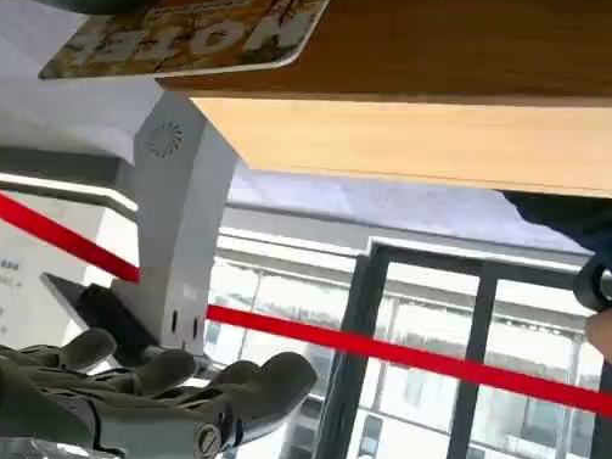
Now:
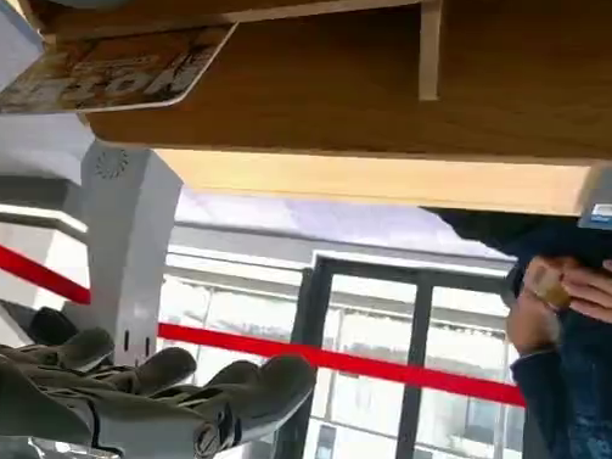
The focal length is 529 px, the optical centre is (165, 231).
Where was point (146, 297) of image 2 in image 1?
[196, 278]
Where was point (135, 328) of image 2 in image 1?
[184, 308]
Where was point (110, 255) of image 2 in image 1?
[160, 234]
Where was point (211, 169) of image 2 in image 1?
[273, 144]
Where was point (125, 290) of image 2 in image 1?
[175, 270]
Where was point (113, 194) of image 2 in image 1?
[166, 172]
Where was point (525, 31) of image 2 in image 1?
out of view
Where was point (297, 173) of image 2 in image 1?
[367, 152]
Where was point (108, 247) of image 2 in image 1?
[159, 227]
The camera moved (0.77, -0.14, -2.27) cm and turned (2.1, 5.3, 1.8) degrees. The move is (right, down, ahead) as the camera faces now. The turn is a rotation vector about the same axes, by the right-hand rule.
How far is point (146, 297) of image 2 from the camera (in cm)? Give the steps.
Match in image 1: (196, 278)
Lens distortion: small
Corrected for the turn = (196, 278) rotated by (-2.1, -5.3, -1.8) degrees = (149, 297)
Disparity in x = 149 − 146 = 3 px, too small to triangulate
Estimated depth ≈ 127.4 cm
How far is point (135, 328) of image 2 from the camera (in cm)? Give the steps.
Match in image 1: (184, 308)
Lens distortion: small
Corrected for the turn = (184, 308) rotated by (-2.1, -5.3, -1.8) degrees = (138, 328)
Disparity in x = 138 − 135 = 3 px, too small to triangulate
Estimated depth ≈ 123.1 cm
